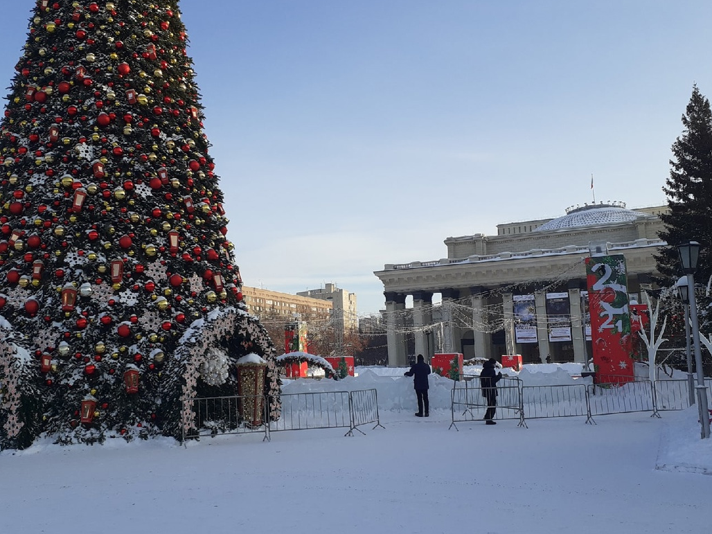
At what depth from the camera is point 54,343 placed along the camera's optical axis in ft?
38.2

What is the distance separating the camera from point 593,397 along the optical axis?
2051cm

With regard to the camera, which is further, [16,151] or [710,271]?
[710,271]

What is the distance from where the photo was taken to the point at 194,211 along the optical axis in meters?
13.5

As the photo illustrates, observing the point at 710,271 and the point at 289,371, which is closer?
the point at 710,271

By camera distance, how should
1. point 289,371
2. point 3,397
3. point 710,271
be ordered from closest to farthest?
1. point 3,397
2. point 710,271
3. point 289,371

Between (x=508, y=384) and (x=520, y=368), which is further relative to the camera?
(x=520, y=368)

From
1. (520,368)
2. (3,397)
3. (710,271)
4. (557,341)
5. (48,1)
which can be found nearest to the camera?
(3,397)

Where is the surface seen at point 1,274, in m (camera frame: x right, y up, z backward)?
(-7.02, -0.15, -12.12)

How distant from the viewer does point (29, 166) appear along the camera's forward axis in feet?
41.6

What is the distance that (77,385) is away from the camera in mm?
11486

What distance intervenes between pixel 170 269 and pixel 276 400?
4037mm

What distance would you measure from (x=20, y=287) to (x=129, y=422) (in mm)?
3414

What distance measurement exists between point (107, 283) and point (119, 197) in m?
1.74

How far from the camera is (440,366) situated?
29.5 metres

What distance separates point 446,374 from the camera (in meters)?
28.0

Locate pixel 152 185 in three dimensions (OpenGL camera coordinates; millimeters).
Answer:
(-4158, 1670, -12677)

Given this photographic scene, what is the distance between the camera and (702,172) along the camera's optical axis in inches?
1173

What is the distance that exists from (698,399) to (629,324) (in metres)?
13.6

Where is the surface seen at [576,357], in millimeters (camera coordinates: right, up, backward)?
(21006, -8601, -60617)

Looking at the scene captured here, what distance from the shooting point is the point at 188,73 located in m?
14.6

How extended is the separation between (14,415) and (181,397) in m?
2.93

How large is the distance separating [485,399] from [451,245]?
178 ft
